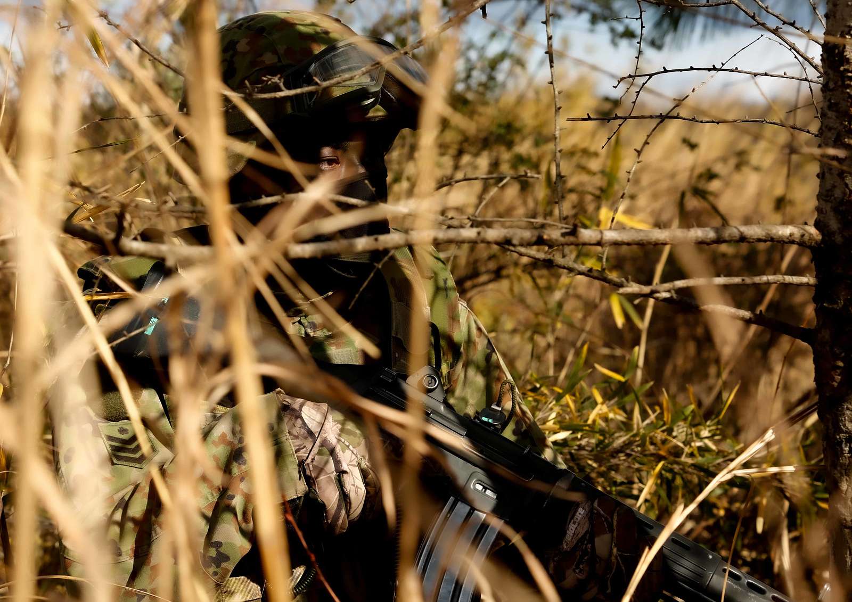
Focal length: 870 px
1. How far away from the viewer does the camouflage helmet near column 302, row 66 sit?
Roughly 101.5 centimetres from the viewpoint.
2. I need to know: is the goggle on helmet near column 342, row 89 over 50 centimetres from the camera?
yes
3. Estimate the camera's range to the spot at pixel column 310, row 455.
91.8 centimetres, roughly.
